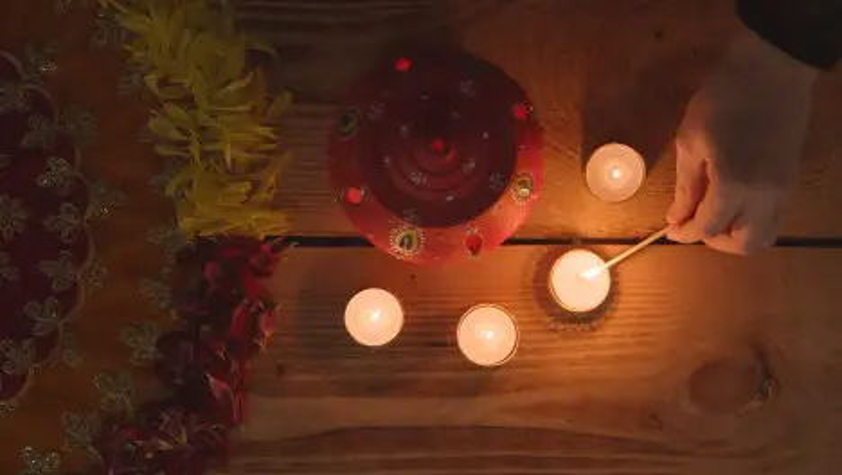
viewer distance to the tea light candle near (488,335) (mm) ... 896
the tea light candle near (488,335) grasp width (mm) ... 39
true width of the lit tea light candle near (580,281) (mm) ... 38
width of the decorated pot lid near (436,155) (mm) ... 125
